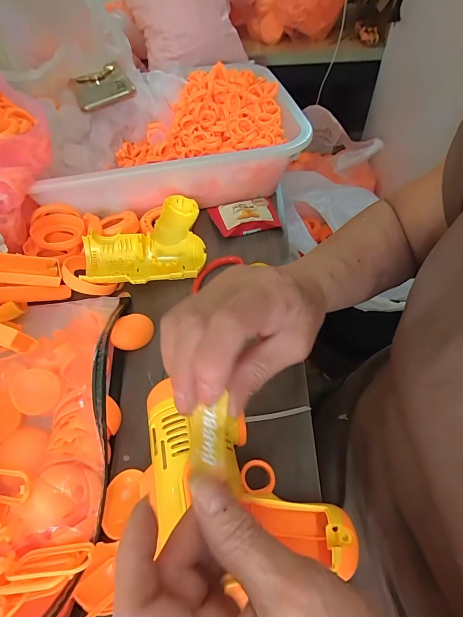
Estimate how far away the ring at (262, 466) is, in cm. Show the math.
Edges: (240, 477), (275, 477)
Actual size: about 2.5 cm
Size in the image = 275 - 240 = 35 px
Focal length: about 340 px
Distance from the camera = focal length * actual size / size in the image = 340 * 2.5 / 35 = 24.3 cm
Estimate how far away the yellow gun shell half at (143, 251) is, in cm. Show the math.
Edges: (82, 241), (203, 241)
Actual size: about 14.2 cm
Size in the image = 203 - 82 = 121 px
Distance from the camera = focal length * actual size / size in the image = 340 * 14.2 / 121 = 39.9 cm
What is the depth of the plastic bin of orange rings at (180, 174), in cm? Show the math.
Edges: (39, 203), (294, 101)
Actual size: about 37.5 cm
Size in the image = sqrt((294 - 39)^2 + (203 - 101)^2) = 275 px
Distance from the camera = focal length * actual size / size in the image = 340 * 37.5 / 275 = 46.4 cm
